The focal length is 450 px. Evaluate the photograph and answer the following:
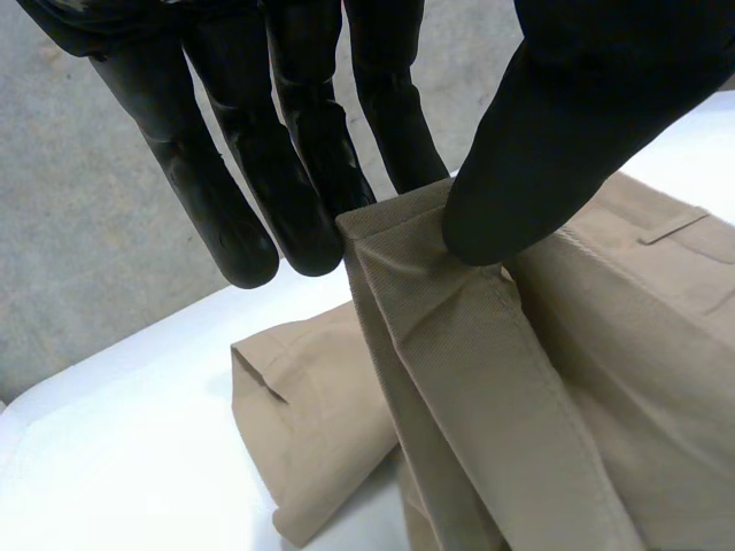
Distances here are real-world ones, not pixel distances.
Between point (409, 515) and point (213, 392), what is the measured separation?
27.3 cm

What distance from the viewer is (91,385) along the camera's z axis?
60.5 centimetres

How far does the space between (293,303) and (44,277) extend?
39.9 cm

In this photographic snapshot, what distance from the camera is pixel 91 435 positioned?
0.473 metres

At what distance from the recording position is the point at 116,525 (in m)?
0.335

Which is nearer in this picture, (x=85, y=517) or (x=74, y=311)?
(x=85, y=517)

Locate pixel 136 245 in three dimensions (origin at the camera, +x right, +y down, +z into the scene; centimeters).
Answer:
(-37.0, -5.5, 71.3)

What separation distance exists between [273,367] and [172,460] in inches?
4.43

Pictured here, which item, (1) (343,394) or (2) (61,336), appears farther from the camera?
(2) (61,336)

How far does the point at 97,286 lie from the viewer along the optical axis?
2.312 feet

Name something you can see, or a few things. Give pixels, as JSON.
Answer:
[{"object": "shorts", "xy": [459, 346]}]

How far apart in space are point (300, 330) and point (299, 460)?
0.170 meters

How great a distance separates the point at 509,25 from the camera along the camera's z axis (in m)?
0.892

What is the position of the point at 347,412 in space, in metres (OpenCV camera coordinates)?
(-0.016, 0.098, 0.331)

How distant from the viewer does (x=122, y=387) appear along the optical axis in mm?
555

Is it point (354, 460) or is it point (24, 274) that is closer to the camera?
point (354, 460)

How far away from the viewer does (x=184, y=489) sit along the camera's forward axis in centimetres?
34.2

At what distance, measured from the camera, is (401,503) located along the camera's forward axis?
0.267 m
